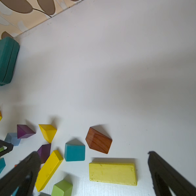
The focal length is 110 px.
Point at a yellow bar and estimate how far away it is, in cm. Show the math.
Pixel: (112, 173)
Opposite edges: (89, 173), (135, 174)
Apparent span = √((135 − 89)² + (174 − 173)²) = 46 px
Actual span ≈ 8.7 cm
Depth = focal length × actual span / apparent span = 110 × 8.7 / 46 = 20.8 cm
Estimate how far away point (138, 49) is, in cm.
25.6
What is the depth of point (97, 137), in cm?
22.0
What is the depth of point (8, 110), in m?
0.416
